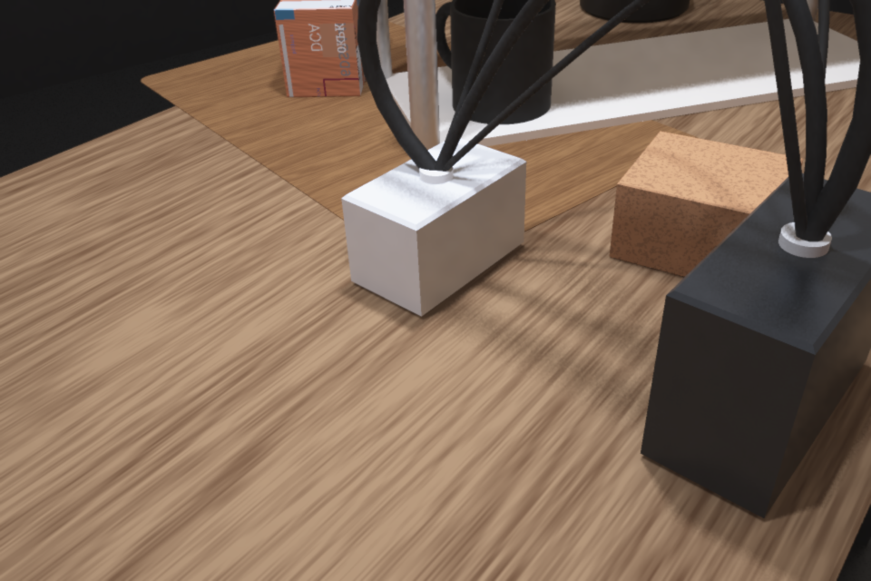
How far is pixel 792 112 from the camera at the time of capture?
0.918ft

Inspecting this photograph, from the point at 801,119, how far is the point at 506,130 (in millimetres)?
231

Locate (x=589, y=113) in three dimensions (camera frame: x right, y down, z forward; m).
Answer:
(0.120, -0.139, 0.633)

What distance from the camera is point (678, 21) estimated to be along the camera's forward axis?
82.7cm

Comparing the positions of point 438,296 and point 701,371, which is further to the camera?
point 438,296

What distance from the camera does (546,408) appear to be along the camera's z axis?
381mm

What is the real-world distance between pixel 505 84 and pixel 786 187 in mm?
284

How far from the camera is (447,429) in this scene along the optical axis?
37.3cm

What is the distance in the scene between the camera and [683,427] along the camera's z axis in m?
0.33

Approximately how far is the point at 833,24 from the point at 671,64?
220 mm

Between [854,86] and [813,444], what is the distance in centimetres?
43.4

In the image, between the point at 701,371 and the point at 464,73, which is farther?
the point at 464,73

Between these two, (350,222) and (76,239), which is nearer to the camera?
(350,222)

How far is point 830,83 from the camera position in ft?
2.18

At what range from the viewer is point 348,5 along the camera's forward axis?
2.147 ft

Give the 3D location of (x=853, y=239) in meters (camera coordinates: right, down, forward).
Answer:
(0.168, -0.021, 0.326)

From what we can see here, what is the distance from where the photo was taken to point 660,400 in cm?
33.0
